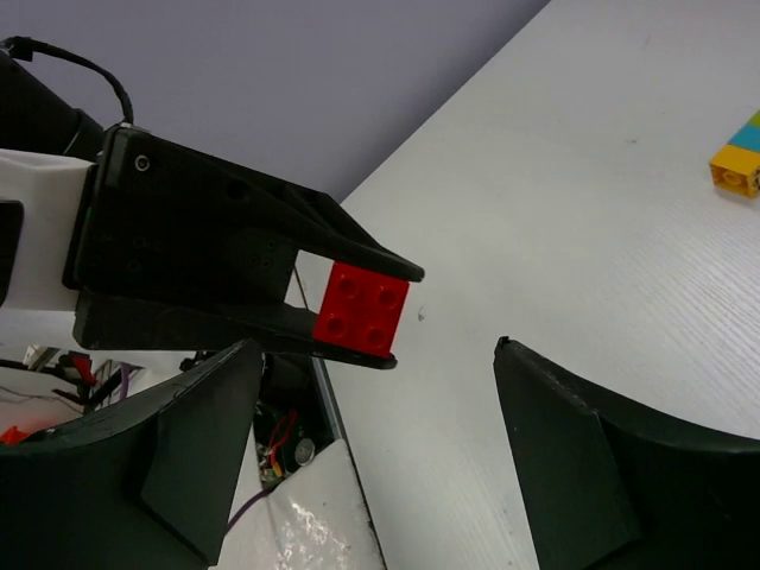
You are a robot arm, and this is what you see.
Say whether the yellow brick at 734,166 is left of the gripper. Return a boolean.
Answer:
False
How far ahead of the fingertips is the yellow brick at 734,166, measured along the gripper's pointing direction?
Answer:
~0.212 m.
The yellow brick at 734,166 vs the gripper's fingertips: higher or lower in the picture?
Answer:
Higher.
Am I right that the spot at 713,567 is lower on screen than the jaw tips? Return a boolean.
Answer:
True.
